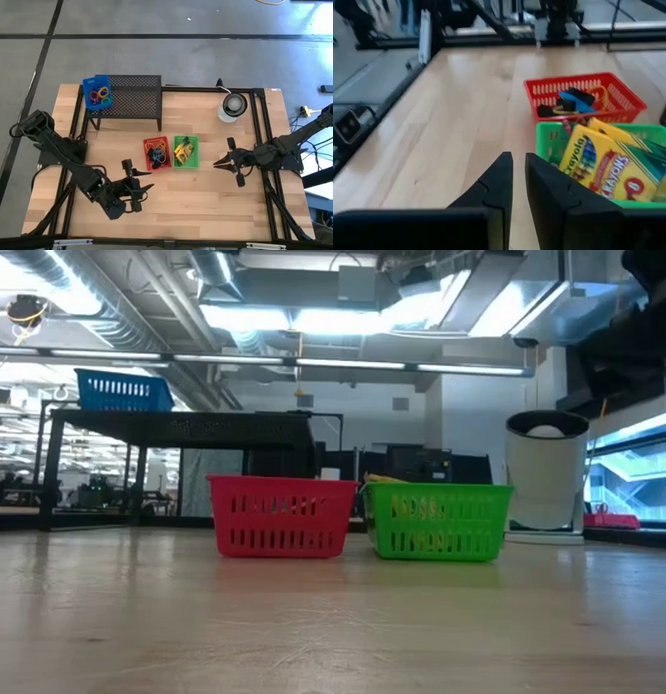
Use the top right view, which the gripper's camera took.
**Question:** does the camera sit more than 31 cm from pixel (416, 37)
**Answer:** Yep

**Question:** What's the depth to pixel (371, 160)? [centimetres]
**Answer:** 33.9 cm

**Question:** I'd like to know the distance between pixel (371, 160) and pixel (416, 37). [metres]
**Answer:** 0.526 m

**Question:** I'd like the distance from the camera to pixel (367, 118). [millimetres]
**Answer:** 416 mm

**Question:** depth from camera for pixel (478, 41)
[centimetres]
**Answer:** 67.6 cm

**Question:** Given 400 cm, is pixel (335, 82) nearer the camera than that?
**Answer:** Yep

